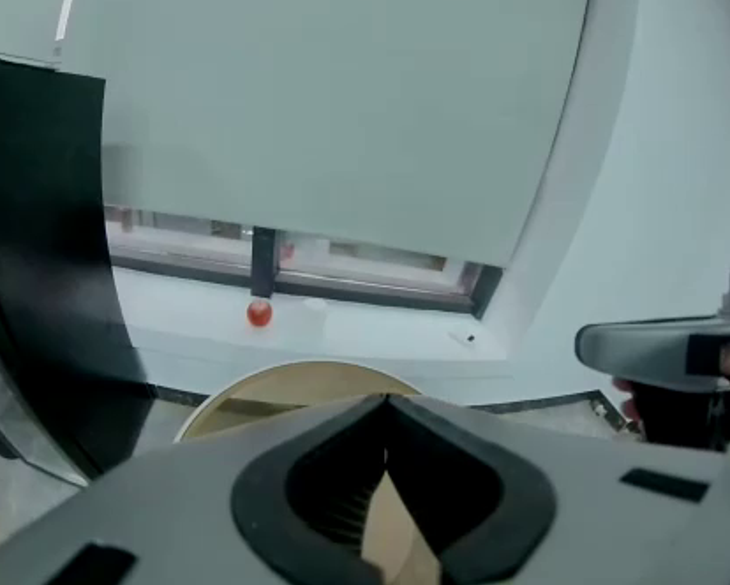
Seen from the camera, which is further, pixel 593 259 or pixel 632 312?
pixel 632 312

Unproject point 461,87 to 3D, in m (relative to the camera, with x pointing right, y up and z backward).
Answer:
(0.267, 0.586, -0.602)

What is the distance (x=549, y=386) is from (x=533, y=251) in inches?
28.61

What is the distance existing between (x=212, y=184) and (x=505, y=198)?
36.28 inches

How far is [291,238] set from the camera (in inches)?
40.39

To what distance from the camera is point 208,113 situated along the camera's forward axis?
0.58 m

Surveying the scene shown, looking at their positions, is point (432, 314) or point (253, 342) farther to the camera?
point (432, 314)

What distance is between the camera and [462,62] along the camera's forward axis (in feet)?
1.85

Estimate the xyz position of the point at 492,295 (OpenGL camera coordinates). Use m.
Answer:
(0.541, -0.017, -1.055)

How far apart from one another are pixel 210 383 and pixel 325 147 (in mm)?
836

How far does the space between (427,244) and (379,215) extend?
18.9 cm

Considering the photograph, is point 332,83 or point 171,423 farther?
point 171,423

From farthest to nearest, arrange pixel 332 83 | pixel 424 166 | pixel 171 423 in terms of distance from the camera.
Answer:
pixel 171 423 → pixel 424 166 → pixel 332 83

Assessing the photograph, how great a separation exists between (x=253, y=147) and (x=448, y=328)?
3.038 ft

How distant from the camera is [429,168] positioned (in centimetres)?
72.1

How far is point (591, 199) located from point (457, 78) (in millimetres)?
542

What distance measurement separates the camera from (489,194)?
77.9 cm

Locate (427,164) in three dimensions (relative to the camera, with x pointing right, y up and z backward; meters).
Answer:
(0.181, 0.377, -0.715)

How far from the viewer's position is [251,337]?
2.531ft

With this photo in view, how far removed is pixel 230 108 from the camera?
1.909 ft

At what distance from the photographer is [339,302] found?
1.03 m

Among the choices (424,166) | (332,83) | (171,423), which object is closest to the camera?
(332,83)

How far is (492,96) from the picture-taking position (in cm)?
61.7
